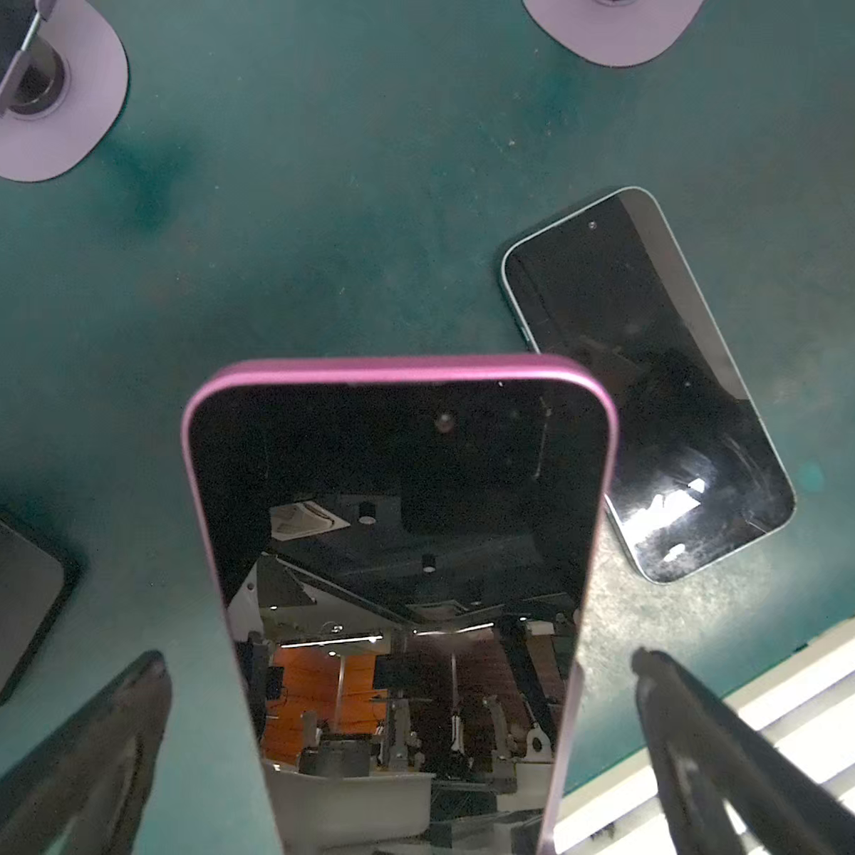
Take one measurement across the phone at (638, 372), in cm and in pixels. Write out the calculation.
Real span: about 14.7 cm
Endpoints: (565, 216), (725, 555)
Span in the image = sqrt((725 - 565)^2 + (555 - 216)^2) = 375 px
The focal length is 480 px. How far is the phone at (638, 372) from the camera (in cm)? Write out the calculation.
Depth = focal length * real span / span in the image = 480 * 14.7 / 375 = 18.8 cm
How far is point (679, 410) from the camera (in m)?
0.199
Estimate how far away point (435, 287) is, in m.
0.210
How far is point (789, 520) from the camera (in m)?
0.203
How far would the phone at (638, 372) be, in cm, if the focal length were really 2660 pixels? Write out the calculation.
Depth = focal length * real span / span in the image = 2660 * 14.7 / 375 = 104.3 cm
